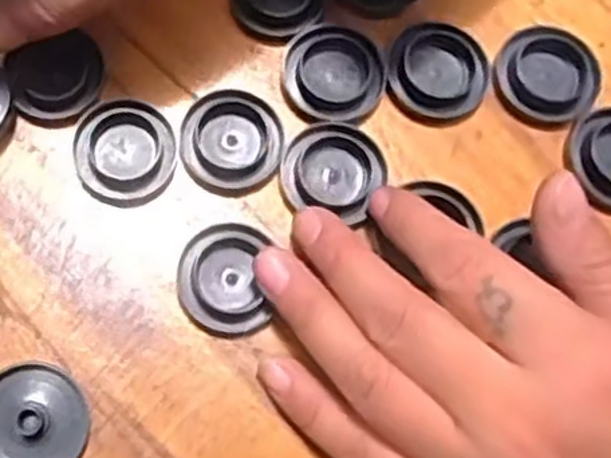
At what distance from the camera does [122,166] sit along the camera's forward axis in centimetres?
27.5

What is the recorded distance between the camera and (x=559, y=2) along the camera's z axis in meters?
0.317

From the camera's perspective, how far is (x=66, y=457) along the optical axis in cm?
25.6

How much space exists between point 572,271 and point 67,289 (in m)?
0.144

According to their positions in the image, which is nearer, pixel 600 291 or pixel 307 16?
pixel 600 291

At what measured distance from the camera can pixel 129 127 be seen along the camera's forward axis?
278 mm

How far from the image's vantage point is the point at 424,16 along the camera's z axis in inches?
12.07

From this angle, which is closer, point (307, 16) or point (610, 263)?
point (610, 263)

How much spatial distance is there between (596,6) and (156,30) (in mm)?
150

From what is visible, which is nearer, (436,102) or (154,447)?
(154,447)

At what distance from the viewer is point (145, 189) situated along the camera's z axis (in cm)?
27.6

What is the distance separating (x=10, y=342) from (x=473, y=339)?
0.132m

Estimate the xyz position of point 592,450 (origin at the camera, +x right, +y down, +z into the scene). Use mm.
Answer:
(67, 52, 234)

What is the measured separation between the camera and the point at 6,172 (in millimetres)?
273

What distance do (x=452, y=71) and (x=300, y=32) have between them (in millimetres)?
51

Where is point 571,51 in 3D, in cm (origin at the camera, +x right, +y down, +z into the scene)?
(8.5, -5.9, 30.5)

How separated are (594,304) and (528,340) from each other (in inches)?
1.14

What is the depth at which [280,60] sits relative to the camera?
0.294m

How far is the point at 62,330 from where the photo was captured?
10.41 inches

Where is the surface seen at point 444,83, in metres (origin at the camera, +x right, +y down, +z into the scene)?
(0.044, -0.048, 0.298)

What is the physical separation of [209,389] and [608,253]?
11.7 cm
